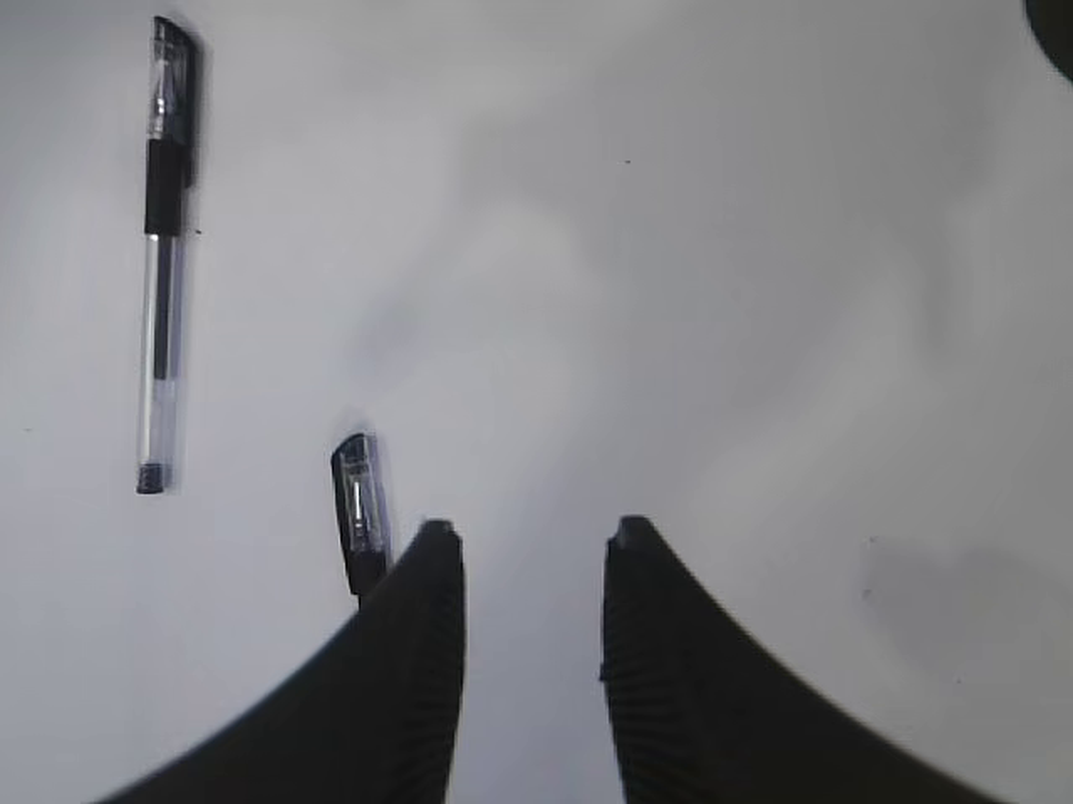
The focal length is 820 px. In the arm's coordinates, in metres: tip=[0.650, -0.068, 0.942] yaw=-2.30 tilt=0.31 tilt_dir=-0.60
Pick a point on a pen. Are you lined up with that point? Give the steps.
Pen: at (362, 535)
Spot straight below the gripper: (542, 391)
Error right in the picture ≈ -0.058 m
Error up in the picture ≈ -0.046 m
Picture right, in the arm's axes = (cos(yaw), sin(yaw)) = (cos(-2.30), sin(-2.30)) = (-0.666, -0.746)
Picture up, in the arm's axes = (-sin(yaw), cos(yaw)) = (0.746, -0.666)
Move = error right × picture right + error up × picture up = -0.058 × (-0.666, -0.746) + (-0.046) × (0.746, -0.666) = (0.004, 0.074) m
Target = tip + move = (0.650, -0.068) + (0.004, 0.074) = (0.654, 0.006) m
Length of the move = √(0.004² + 0.074²) = 0.074 m
Lined up (within 0.02 m)? 0.074 ≥ 0.02, so no
